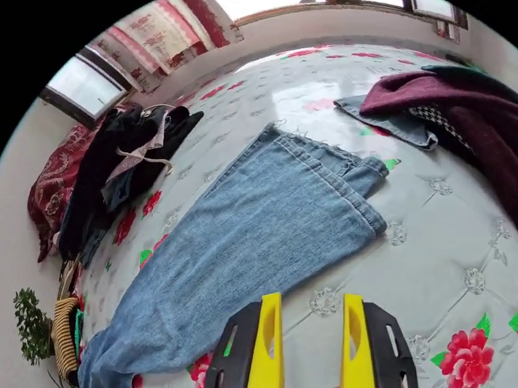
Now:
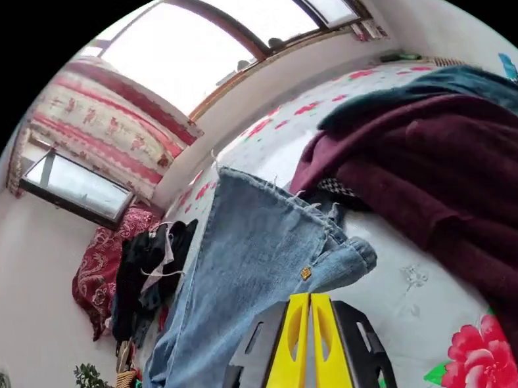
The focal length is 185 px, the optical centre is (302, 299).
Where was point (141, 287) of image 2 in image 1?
[109, 174]
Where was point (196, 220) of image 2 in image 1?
[201, 113]
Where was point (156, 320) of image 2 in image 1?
[114, 227]
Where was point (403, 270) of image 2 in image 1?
[492, 218]
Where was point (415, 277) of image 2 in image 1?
[501, 229]
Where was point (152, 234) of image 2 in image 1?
[146, 112]
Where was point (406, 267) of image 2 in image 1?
[495, 217]
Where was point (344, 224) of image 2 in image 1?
[435, 154]
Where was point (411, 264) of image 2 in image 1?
[497, 216]
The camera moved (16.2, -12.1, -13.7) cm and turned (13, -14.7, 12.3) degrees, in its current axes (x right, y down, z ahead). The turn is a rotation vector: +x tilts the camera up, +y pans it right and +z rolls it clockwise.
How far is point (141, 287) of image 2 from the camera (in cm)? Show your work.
In image 1: (109, 174)
Lens distortion: too large to triangulate
Depth ≈ 64.6 cm
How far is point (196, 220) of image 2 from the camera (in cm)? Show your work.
In image 1: (201, 113)
Lens distortion: too large to triangulate
Depth ≈ 84.8 cm
